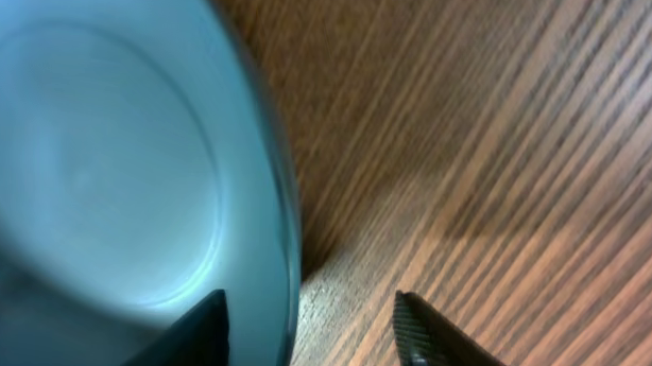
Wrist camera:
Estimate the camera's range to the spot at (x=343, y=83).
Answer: About 105 millimetres from the camera.
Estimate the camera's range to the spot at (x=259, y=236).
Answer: About 120 millimetres from the camera.
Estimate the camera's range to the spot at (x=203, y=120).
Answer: About 114 millimetres from the camera.
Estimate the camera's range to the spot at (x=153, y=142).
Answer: About 122 millimetres from the camera.
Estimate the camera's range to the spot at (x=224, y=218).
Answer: About 123 millimetres from the camera.
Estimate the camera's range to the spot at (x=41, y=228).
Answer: About 147 millimetres from the camera.
